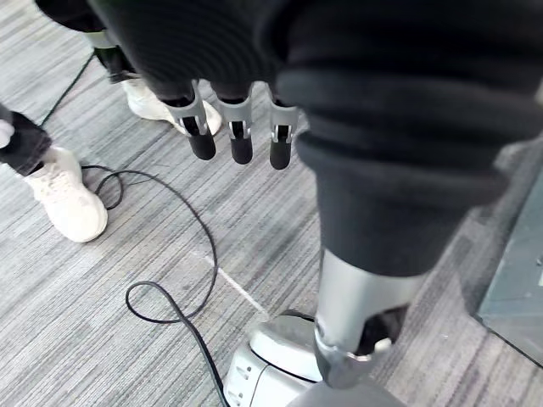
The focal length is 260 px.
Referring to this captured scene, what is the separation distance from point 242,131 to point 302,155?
11.1 cm

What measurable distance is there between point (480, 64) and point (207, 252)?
550mm

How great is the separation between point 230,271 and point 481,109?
52.3 cm

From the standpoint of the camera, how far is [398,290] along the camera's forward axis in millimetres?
98

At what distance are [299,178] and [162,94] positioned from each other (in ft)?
1.74

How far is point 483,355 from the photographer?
1.520ft

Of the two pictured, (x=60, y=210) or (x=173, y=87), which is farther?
(x=60, y=210)

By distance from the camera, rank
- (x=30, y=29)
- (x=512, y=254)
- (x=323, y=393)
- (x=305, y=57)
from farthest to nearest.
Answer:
1. (x=30, y=29)
2. (x=512, y=254)
3. (x=323, y=393)
4. (x=305, y=57)

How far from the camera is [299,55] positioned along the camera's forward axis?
70mm

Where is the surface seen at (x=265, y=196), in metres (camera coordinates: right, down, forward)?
(-0.029, -0.036, 0.598)

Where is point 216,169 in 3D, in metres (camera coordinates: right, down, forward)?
(-0.149, -0.105, 0.630)

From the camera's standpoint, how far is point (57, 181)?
0.51 meters

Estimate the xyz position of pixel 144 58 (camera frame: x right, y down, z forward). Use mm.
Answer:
(-34, -39, 65)

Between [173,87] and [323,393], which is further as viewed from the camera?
[323,393]

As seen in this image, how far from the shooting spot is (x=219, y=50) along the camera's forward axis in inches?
2.35

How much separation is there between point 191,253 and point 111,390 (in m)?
0.28

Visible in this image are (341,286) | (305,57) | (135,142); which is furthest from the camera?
(135,142)

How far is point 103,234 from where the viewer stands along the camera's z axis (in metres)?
0.58

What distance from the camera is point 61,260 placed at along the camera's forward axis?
568 millimetres

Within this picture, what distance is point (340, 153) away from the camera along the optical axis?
0.06 meters

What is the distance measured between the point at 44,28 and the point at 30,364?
1.00 m

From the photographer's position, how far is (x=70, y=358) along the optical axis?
0.50 metres

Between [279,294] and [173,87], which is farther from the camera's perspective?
[279,294]
